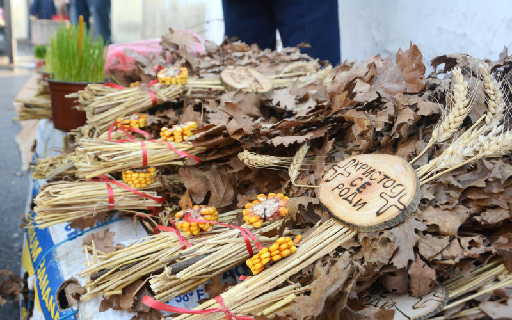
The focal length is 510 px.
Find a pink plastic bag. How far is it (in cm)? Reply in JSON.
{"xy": [128, 61], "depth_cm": 86.5}
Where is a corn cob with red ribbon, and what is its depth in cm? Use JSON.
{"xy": [272, 253], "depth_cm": 45.5}
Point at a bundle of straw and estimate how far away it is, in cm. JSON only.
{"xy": [141, 260], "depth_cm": 51.0}
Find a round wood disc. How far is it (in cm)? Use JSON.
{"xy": [370, 192], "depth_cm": 45.5}
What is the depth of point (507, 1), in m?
0.73
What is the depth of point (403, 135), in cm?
48.8
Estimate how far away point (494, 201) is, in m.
0.42
